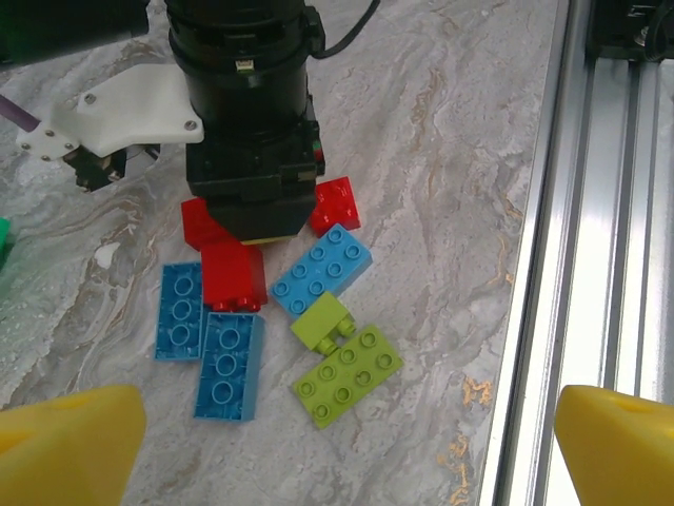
i need the depth for the six-stud lime brick near (348, 374)
Measure in cm. Answer: about 24.9 centimetres
i need the depth for the small lime brick near (321, 322)
Measure in cm. Answer: about 24.1 centimetres
i need the depth for the square red brick near (234, 276)
Measure in cm. Answer: about 26.0 centimetres
i need the depth for the six-stud blue brick near (321, 271)
Measure in cm. Answer: about 26.4 centimetres
i need the depth for the corner red brick near (337, 203)
Measure in cm. Answer: about 27.8 centimetres
